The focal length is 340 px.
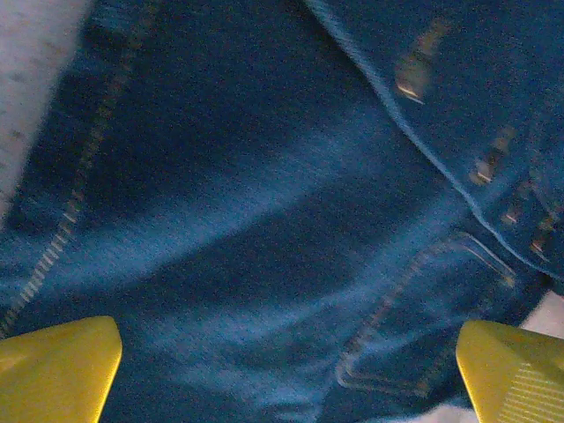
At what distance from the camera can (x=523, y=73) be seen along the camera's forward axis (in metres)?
0.17

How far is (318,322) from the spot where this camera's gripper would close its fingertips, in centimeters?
9.2

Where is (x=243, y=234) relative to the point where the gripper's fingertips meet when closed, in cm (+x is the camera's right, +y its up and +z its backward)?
(-1.6, 2.5, -4.0)

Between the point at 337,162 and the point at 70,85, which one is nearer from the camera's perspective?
the point at 70,85

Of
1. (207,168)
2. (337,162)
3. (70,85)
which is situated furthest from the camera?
(337,162)

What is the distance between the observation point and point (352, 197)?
15.0cm

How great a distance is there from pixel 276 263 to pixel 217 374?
0.06m

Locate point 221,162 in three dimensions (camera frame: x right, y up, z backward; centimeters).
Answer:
(-2.0, 1.6, -11.6)

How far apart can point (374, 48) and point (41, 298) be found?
0.14 metres

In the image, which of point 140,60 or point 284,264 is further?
point 284,264

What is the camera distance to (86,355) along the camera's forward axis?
3.14 inches

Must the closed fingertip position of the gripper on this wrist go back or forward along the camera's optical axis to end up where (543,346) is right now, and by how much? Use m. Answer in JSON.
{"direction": "back", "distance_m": 0.021}

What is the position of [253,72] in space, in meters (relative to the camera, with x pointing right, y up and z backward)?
(-0.009, 0.044, -0.108)

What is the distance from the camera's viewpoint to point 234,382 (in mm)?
170

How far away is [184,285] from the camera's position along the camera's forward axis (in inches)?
5.14

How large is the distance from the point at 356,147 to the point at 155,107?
0.08 m

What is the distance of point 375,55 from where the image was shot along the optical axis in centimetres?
12.5

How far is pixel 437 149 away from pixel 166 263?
0.426 feet

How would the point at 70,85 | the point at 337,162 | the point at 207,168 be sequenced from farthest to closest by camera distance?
the point at 337,162 > the point at 207,168 > the point at 70,85

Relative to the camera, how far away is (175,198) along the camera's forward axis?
0.374ft

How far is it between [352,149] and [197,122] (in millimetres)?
62

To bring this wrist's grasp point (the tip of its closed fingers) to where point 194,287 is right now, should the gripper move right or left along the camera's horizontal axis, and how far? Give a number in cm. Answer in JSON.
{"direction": "left", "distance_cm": 3.5}

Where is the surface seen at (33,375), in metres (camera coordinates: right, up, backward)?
(-0.047, -0.031, -0.063)

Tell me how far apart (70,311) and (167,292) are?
3.2 centimetres

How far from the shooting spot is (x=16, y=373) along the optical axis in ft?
0.21

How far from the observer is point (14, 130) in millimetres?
90
